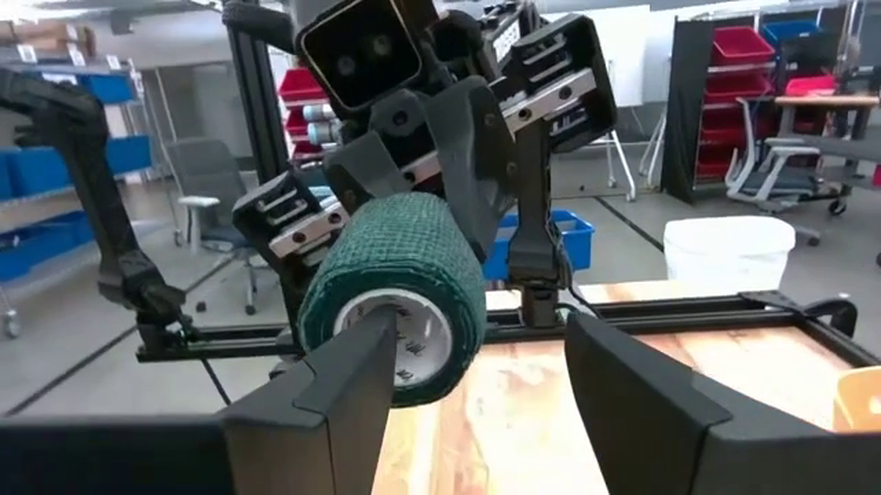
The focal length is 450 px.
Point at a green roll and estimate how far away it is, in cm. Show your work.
Position in the image: (399, 261)
Opposite edges: (330, 248), (482, 343)
Apparent size = √((482 − 330)² + (343 − 248)²) = 179 px
Real size ≈ 4.5 cm
Depth = focal length × real size ÷ apparent size = 450 × 4.5 ÷ 179 = 11.3 cm
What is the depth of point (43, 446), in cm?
3.4
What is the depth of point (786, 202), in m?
2.912
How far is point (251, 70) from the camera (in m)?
0.550
